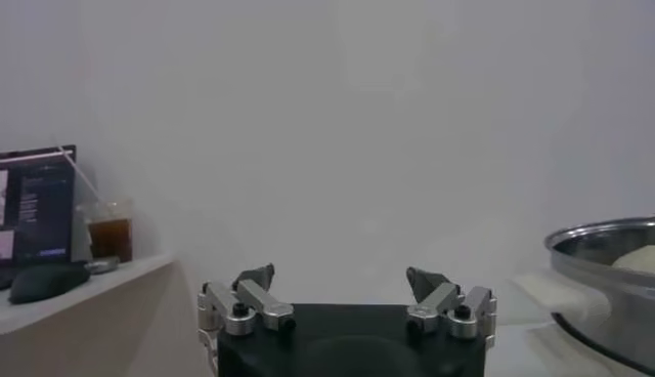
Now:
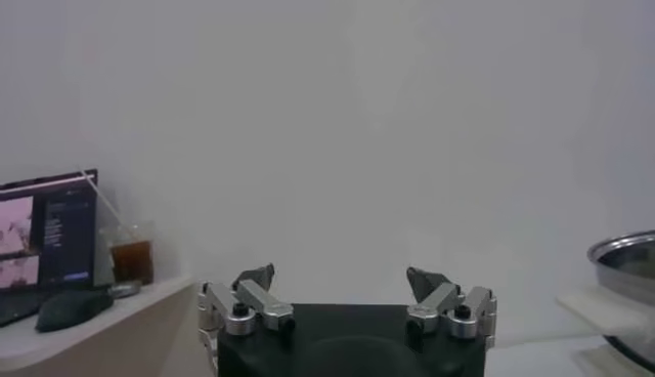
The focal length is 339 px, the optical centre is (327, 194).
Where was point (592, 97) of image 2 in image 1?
[566, 93]
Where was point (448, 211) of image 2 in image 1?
[425, 199]
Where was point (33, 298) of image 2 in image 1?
[7, 272]
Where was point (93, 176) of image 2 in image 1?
[71, 152]
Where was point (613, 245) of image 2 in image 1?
[569, 234]
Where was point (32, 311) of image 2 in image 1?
[6, 285]
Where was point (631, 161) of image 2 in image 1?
[599, 157]
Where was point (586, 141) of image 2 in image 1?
[559, 136]
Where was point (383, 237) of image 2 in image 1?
[360, 222]
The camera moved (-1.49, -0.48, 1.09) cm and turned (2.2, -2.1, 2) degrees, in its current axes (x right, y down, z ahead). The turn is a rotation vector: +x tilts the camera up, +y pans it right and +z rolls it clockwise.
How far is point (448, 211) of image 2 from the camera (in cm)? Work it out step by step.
Match in image 1: (425, 199)
Lens distortion: small
Without the rotation = (425, 199) rotated by (-2.2, 2.1, -2) degrees = (439, 208)
Disparity in x = 439 − 448 = -9 px, too small to triangulate
Depth ≈ 64.6 cm
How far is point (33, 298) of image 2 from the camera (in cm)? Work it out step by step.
Match in image 1: (7, 272)
Lens distortion: small
Without the rotation = (7, 272) rotated by (-2.2, 2.1, -2) degrees = (30, 294)
Disparity in y = 294 − 298 = -4 px, too small to triangulate
Depth ≈ 64.1 cm
